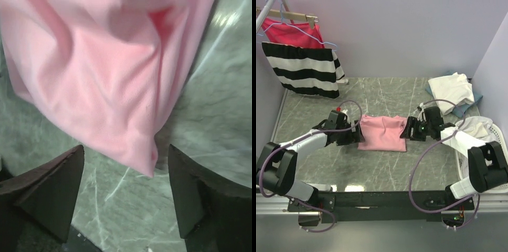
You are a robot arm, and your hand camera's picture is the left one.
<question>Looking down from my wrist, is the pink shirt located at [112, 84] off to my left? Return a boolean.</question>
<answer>True</answer>
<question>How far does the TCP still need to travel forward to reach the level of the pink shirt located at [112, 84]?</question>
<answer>54 mm.</answer>
